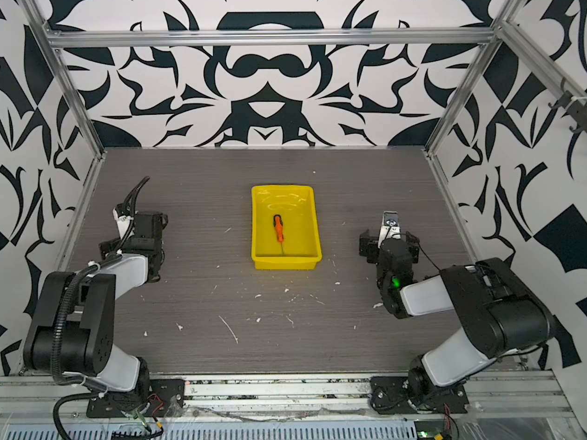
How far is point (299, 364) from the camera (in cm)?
80.2
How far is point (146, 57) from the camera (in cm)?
101.8
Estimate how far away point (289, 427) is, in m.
0.72
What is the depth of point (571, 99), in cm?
70.0
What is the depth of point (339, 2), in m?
0.90
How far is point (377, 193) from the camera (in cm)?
114.1
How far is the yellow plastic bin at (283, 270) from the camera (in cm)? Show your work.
Edge pixels: (253, 268), (313, 271)
Actual span ≈ 15.9 cm
Span in the image = √((313 - 253)² + (271 - 268)²) = 60 px
Focal length ≈ 350 px
Distance from the camera = focal length · actual span / span in the image = 350 · 15.9 / 60 = 92.8 cm
